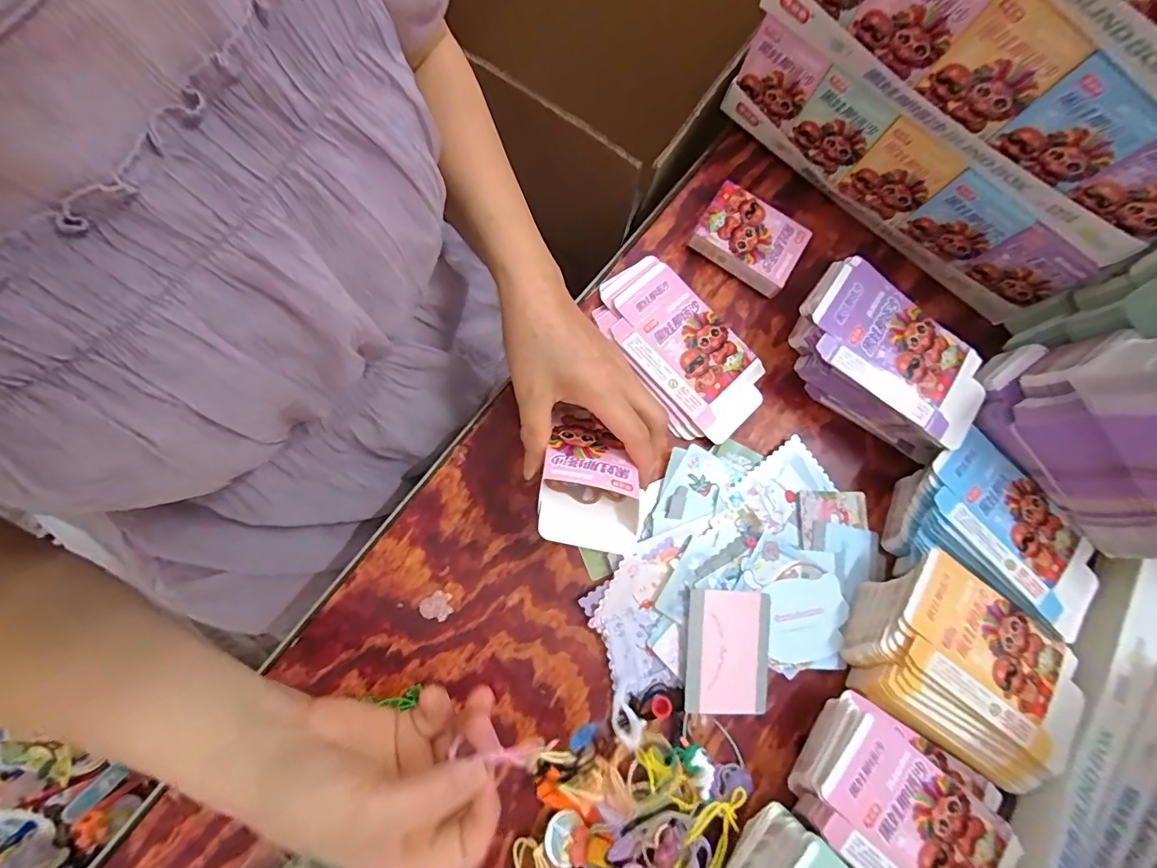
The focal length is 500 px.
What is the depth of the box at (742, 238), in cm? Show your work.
Endpoints: (704, 211), (794, 267)
Real size ≈ 9.5 cm
Apparent size = sqrt((794 - 704)^2 + (267 - 211)^2) = 106 px
Depth = focal length * real size / apparent size = 500 * 9.5 / 106 = 44.8 cm
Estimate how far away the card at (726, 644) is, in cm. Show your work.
Endpoints: (729, 590), (725, 715)
Real size ≈ 9.3 cm
Apparent size = sqrt((729 - 725)^2 + (715 - 590)^2) = 125 px
Depth = focal length * real size / apparent size = 500 * 9.3 / 125 = 37.2 cm
